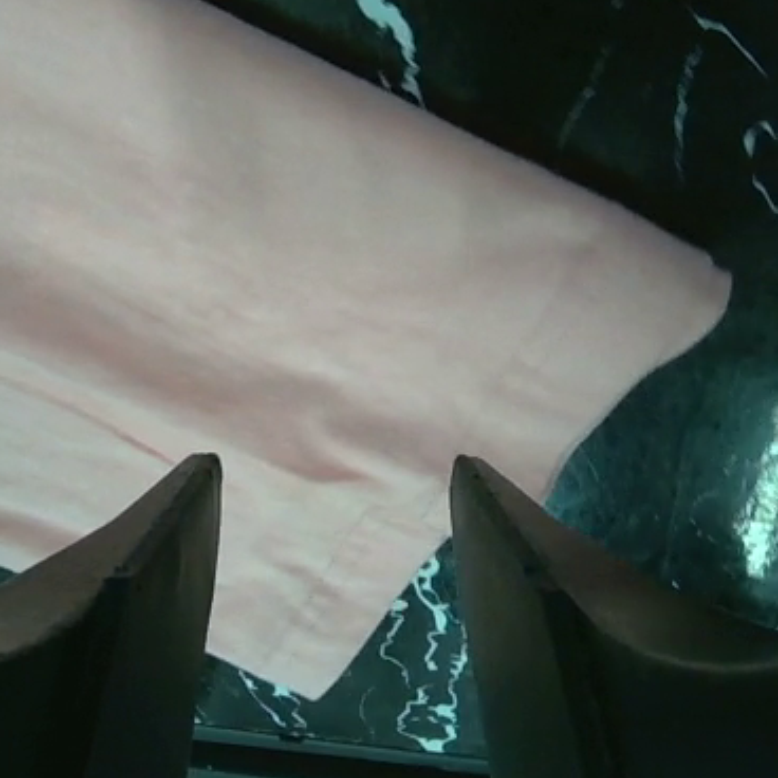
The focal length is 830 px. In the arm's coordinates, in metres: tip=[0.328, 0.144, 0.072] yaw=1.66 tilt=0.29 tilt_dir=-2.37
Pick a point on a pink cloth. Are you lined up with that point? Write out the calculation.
Pink cloth: pixel (22, 231)
Going straight down, the gripper lands at: (382, 294)
Offset right in the picture ~ -0.089 m
Offset up in the picture ~ 0.011 m
Picture right, in the arm's axes = (cos(yaw), sin(yaw)) = (cos(1.66), sin(1.66)) = (-0.089, 0.996)
Picture up, in the arm's axes = (-sin(yaw), cos(yaw)) = (-0.996, -0.089)
Move = offset right * picture right + offset up * picture up = -0.089 * (-0.089, 0.996) + 0.011 * (-0.996, -0.089) = (-0.003, -0.090) m
Goal = tip + move = (0.328, 0.144) + (-0.003, -0.090) = (0.325, 0.054) m
Distance to move = sqrt((-0.003)**2 + (-0.090)**2) = 0.090 m
Lined up (within 0.02 m)? 0.090 >= 0.02, so no
